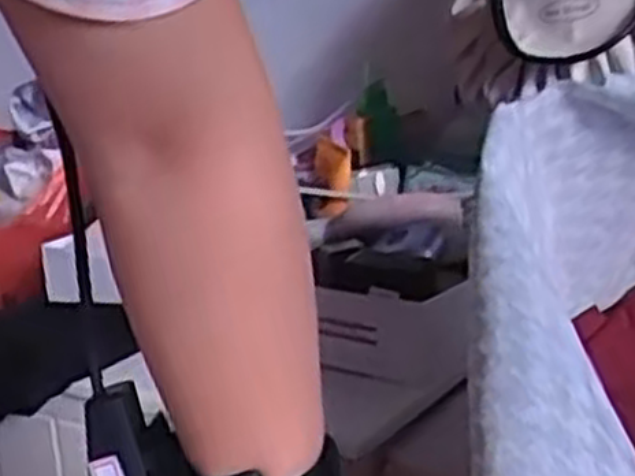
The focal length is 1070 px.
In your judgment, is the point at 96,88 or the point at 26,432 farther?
the point at 26,432

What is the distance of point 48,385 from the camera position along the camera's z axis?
82.8 centimetres

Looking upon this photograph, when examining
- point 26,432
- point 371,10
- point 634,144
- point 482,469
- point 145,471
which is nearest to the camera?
point 145,471

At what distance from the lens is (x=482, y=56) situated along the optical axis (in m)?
0.83

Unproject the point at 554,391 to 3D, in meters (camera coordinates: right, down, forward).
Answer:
(0.104, 0.068, 0.473)

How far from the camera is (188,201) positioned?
1.145ft

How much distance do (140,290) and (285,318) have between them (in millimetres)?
51

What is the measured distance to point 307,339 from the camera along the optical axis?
1.286 feet

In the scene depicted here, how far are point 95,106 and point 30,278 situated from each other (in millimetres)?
854

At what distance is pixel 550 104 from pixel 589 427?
0.855 feet

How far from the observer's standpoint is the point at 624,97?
2.174ft

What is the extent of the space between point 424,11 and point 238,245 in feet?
2.29

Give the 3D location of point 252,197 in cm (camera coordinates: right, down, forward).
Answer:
(-2.1, -1.3, 35.3)

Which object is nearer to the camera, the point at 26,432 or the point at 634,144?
the point at 634,144

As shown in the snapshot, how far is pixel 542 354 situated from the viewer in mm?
487

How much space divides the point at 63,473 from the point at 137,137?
2.101 feet

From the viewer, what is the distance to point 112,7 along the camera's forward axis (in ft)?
0.95

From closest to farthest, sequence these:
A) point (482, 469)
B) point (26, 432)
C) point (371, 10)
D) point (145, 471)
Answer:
1. point (145, 471)
2. point (482, 469)
3. point (26, 432)
4. point (371, 10)

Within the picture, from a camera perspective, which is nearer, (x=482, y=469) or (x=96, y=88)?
(x=96, y=88)

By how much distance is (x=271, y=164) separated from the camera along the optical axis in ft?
1.17

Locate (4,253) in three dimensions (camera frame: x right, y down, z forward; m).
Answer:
(-0.345, 0.017, 1.178)

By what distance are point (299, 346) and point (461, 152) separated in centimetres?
62.5

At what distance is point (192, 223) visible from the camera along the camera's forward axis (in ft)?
1.15
